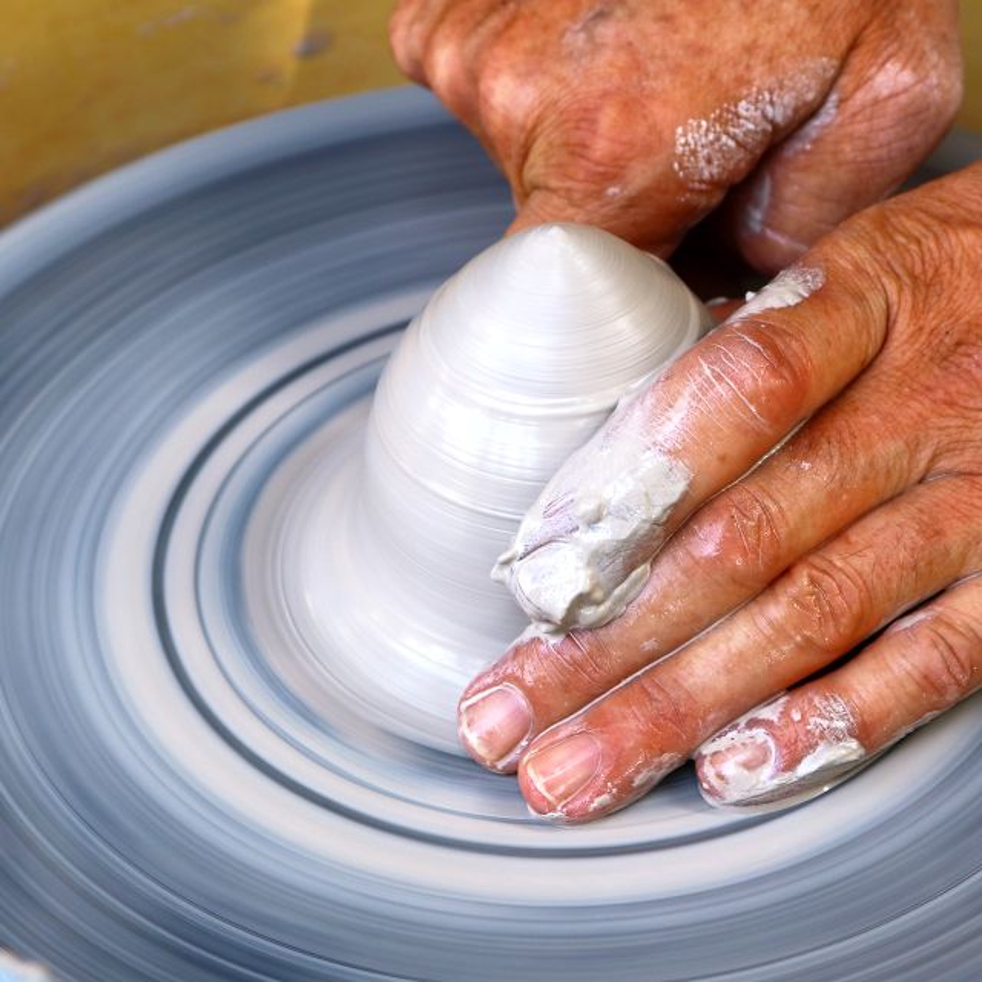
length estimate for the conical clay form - 9 cm.
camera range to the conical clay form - 36 cm.
